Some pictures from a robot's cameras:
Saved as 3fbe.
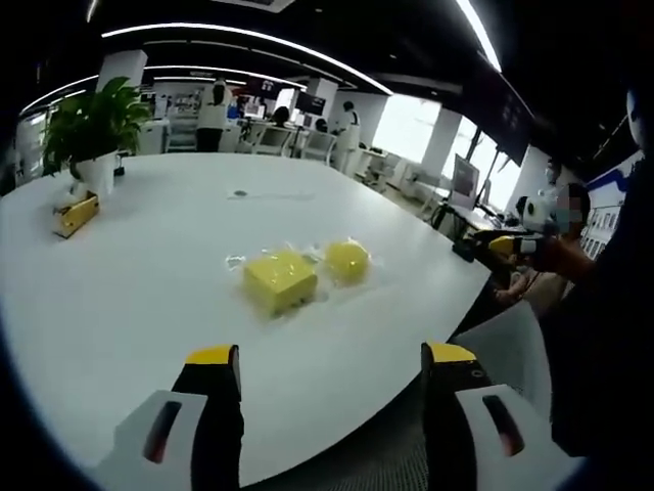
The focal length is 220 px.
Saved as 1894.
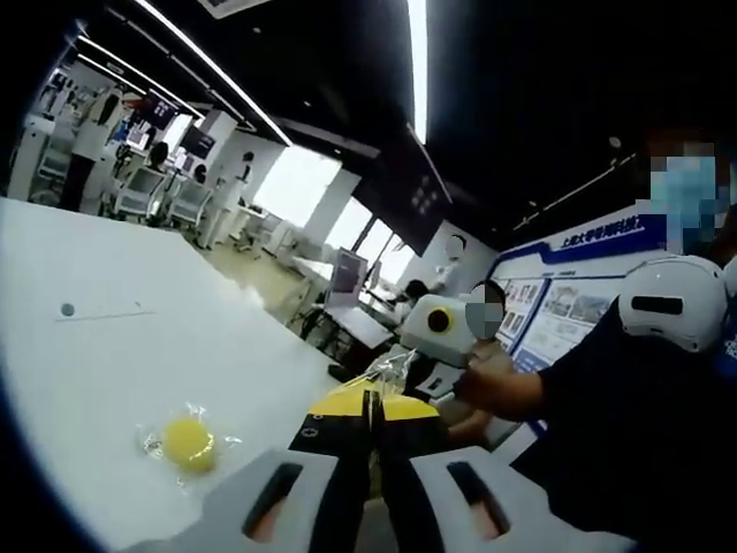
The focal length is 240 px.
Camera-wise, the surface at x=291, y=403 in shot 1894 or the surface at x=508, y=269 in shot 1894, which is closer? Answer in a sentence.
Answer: Between the surface at x=508, y=269 in shot 1894 and the surface at x=291, y=403 in shot 1894, the nearer to the camera turns out to be the surface at x=291, y=403 in shot 1894.
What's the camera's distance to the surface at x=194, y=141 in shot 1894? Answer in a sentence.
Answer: In camera coordinates, the surface at x=194, y=141 in shot 1894 has a depth of 224.6 centimeters.
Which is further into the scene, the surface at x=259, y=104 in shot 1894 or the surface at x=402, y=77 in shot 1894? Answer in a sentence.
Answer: For the surface at x=259, y=104 in shot 1894 versus the surface at x=402, y=77 in shot 1894, the deeper object is the surface at x=259, y=104 in shot 1894.
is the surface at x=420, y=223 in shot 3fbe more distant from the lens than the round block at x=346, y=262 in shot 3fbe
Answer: Yes.
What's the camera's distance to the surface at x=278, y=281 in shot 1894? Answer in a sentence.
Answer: The surface at x=278, y=281 in shot 1894 sits 387.9 centimeters from the camera.
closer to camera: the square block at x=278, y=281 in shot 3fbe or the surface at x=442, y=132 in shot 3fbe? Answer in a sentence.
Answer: When the square block at x=278, y=281 in shot 3fbe and the surface at x=442, y=132 in shot 3fbe are compared by distance to the camera, the closer is the square block at x=278, y=281 in shot 3fbe.
